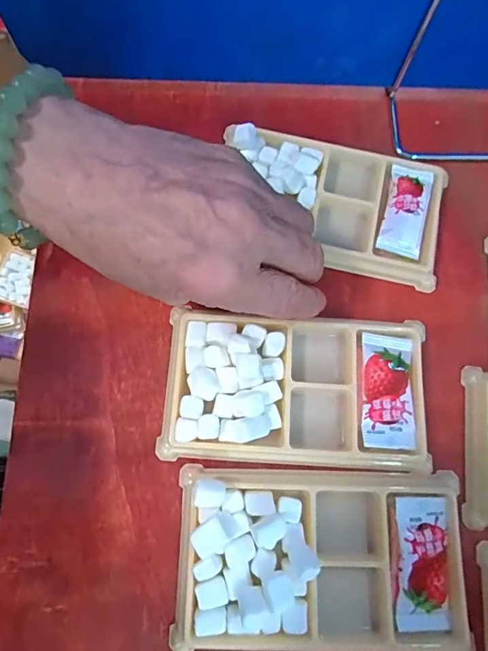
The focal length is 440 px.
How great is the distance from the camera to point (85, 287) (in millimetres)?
248

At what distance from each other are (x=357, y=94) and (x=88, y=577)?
0.316 m

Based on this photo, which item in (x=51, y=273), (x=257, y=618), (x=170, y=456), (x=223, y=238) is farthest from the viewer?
(x=51, y=273)

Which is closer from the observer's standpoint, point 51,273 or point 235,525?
point 235,525

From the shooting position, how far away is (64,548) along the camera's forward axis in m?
0.215

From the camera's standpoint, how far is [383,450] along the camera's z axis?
0.218 metres

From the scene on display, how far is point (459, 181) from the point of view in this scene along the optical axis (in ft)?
0.900

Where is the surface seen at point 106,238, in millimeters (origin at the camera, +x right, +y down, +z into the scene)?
(-54, -34, 175)

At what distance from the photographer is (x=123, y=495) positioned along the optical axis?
221 mm

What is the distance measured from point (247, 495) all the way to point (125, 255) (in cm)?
12.6

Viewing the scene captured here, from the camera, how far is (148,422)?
23.0 centimetres

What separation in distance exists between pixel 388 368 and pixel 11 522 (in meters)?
0.203

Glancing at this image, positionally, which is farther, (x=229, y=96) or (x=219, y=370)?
(x=229, y=96)

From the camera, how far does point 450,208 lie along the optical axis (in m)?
0.270

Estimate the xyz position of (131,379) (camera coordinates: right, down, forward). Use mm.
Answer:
(-60, 29, 236)

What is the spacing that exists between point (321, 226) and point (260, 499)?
157 millimetres

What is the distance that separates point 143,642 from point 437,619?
0.447ft

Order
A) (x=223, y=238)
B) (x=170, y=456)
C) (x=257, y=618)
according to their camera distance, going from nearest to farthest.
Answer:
1. (x=223, y=238)
2. (x=257, y=618)
3. (x=170, y=456)

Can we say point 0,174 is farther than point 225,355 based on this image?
No

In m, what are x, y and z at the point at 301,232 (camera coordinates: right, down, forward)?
(0.026, -0.041, 0.197)

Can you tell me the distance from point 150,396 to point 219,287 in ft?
0.293

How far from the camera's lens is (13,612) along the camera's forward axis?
0.207 m

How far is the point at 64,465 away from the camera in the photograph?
0.225 metres
